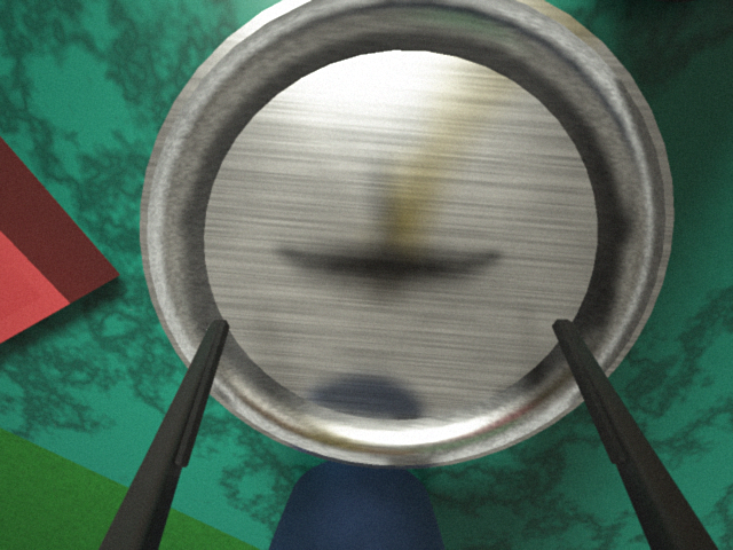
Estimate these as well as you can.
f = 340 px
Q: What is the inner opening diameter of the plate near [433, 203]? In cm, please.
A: approx. 19 cm
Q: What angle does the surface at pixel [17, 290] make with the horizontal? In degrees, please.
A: approx. 0 deg
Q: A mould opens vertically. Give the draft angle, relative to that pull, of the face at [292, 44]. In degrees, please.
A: approx. 51 deg
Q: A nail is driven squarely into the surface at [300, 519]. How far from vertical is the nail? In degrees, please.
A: approx. 83 deg
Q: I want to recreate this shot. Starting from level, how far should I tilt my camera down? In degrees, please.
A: approx. 67 deg
